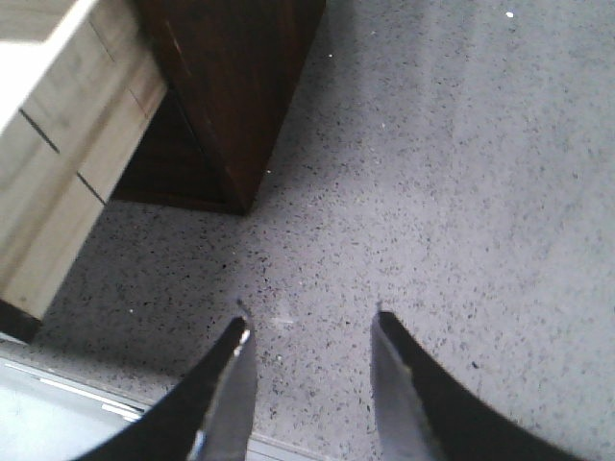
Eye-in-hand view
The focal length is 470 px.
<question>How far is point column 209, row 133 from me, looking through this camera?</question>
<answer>26.2 centimeters</answer>
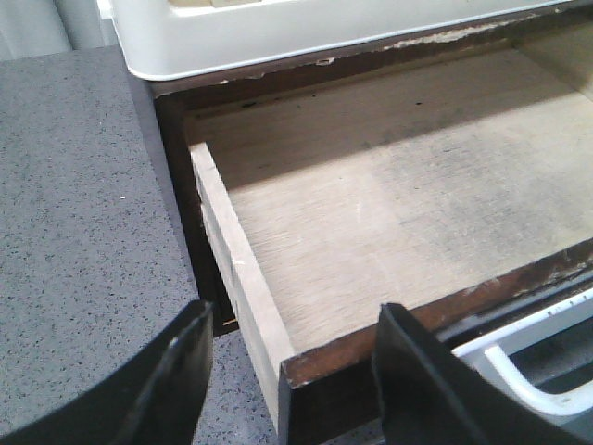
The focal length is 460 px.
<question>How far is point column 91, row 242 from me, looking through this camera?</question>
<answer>41.0 centimeters</answer>
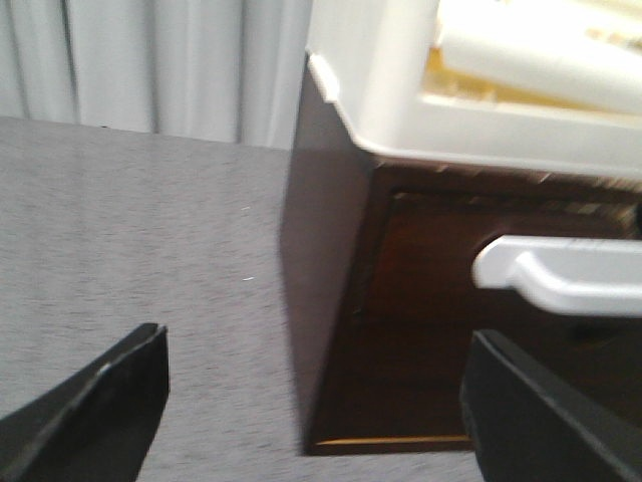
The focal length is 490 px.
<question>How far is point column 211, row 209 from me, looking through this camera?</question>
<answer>57.9 centimeters</answer>
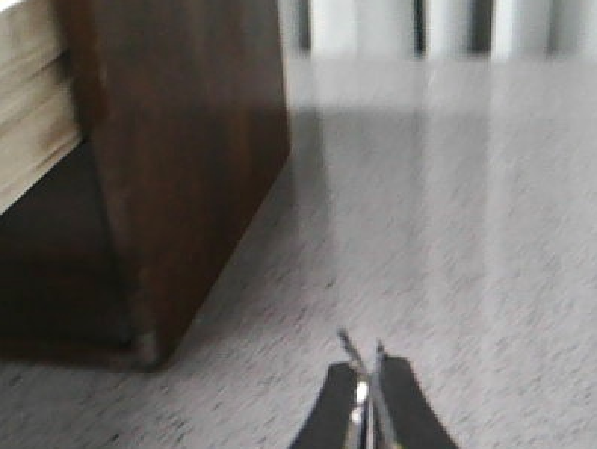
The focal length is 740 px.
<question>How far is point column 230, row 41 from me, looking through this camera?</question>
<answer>42.1 centimeters</answer>
